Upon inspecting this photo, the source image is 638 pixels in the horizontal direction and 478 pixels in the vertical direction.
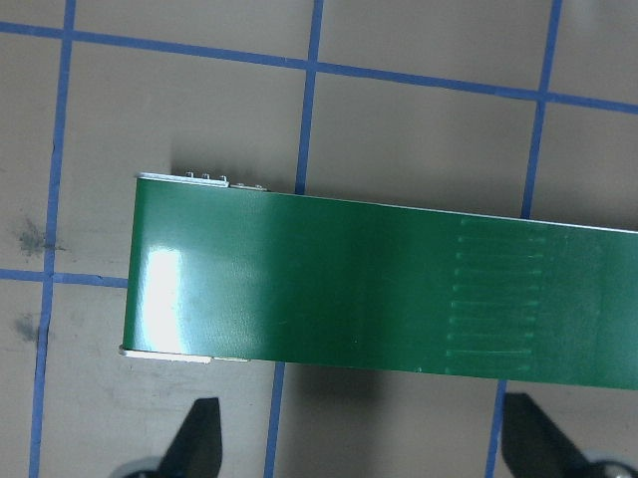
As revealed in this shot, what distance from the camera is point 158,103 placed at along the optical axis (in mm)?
460

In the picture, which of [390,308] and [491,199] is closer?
[390,308]

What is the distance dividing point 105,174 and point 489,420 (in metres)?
0.481

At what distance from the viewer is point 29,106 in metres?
0.452

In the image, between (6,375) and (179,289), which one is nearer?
(179,289)

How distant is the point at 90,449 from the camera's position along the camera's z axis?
47.5 centimetres

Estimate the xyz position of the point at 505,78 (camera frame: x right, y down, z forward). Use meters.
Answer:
(0.190, -0.166, 0.482)

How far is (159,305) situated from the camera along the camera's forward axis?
404 mm

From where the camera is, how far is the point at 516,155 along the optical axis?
488 millimetres

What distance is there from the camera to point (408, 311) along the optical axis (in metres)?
0.417

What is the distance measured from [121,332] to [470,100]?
0.433 metres

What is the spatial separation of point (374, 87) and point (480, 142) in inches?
4.98

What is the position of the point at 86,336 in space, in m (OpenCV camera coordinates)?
(-0.243, 0.102, 0.468)

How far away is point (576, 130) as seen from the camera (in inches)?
19.33

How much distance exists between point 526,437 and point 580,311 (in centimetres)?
35.3

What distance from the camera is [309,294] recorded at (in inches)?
16.20

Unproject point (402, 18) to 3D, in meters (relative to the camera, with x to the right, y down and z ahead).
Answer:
(0.079, -0.223, 0.472)

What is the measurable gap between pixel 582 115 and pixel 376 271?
29.0 cm

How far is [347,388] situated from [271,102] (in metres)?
0.309

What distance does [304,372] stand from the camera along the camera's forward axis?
485 millimetres

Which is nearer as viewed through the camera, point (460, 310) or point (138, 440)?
point (460, 310)
